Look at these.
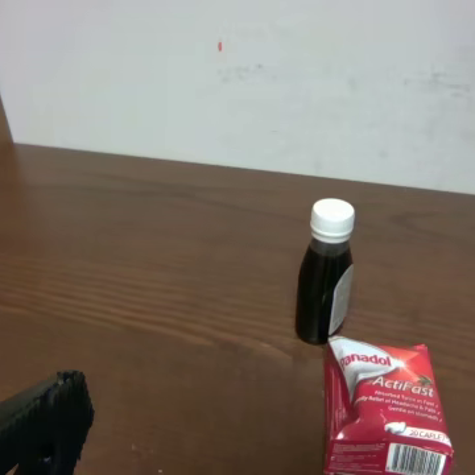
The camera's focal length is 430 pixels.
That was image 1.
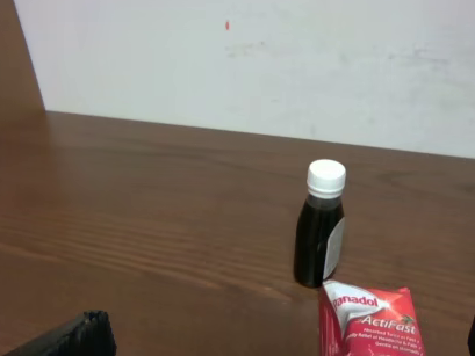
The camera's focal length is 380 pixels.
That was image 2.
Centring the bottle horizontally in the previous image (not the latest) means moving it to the left.
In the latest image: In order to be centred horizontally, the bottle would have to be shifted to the left.
